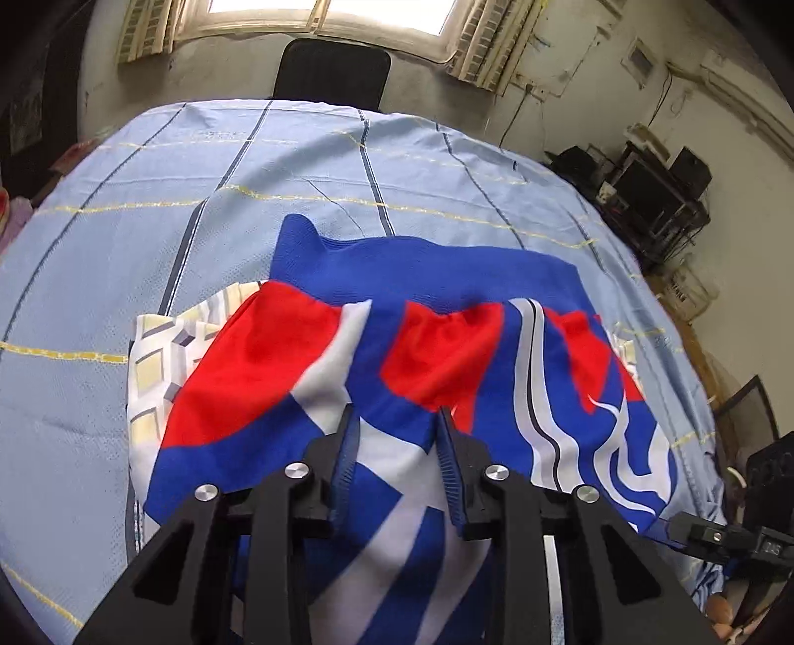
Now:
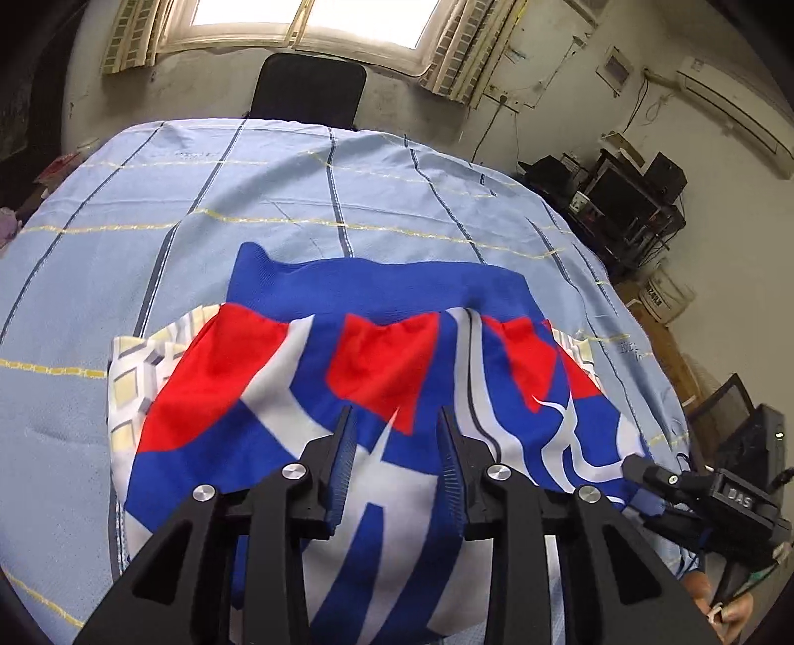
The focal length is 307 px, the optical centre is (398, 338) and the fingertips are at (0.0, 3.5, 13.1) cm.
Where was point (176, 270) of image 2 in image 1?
[204, 248]
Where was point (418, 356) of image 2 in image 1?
[480, 350]
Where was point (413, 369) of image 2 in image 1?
[474, 363]
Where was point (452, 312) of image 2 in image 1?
[515, 303]
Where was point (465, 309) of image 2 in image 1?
[528, 300]
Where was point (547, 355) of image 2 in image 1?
[601, 353]
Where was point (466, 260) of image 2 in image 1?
[512, 246]
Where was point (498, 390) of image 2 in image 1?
[556, 389]
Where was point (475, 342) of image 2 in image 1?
[537, 336]
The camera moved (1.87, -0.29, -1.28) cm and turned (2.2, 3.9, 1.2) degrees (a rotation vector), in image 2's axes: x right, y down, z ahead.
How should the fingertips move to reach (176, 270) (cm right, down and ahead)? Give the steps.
In image 1: (204, 248)
Lens distortion: too large to triangulate
Depth ≈ 18.3 cm
Right of the camera ≈ -16.7 cm
Down from the camera ≈ -5.2 cm
Offset = (right, down, depth) − fingertips = (-16.7, -5.2, 18.3) − (0.0, 3.5, 13.1) = (-16.7, -8.7, 5.2) cm
Is that point where the fingertips would close? no
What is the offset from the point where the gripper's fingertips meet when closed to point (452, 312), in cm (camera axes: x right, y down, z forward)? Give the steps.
In image 1: (515, 303)
Lens distortion: too large to triangulate
Depth ≈ 16.6 cm
Right of the camera = (x − centre x) × depth ÷ focal length = (452 − 398) × 16.6 ÷ 307 = 2.9 cm
Down from the camera = (y − centre y) × depth ÷ focal length = (312 − 338) × 16.6 ÷ 307 = -1.4 cm
Offset = (right, down, depth) − fingertips = (2.9, -1.4, 16.6) − (0.0, 3.5, 13.1) = (2.9, -4.9, 3.5) cm
Is that point where the fingertips would close? no
